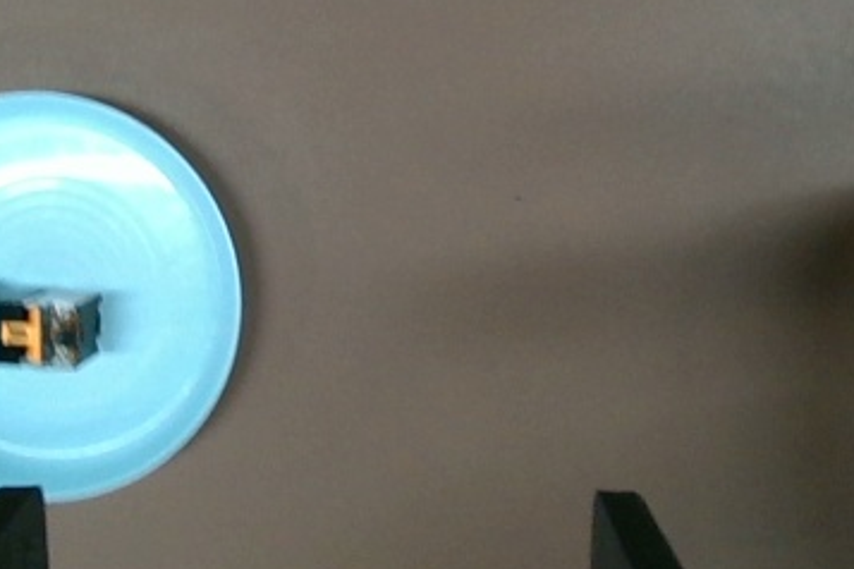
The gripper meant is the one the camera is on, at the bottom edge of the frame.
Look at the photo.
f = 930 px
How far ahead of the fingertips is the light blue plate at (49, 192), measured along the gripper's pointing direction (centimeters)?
26.7 cm
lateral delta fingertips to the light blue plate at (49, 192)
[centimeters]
14.2 cm left
